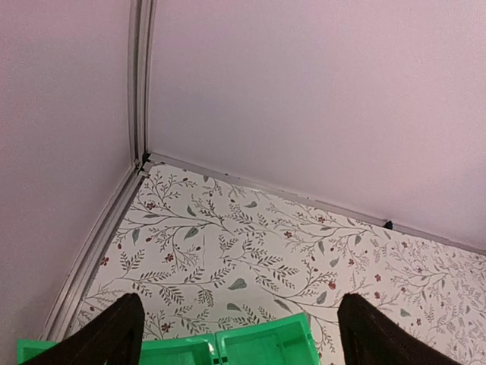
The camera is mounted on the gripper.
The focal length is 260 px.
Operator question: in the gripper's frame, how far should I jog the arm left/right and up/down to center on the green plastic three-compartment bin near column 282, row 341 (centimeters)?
right: 6.2 / down: 27.3
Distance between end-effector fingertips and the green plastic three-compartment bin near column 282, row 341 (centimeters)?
30.9
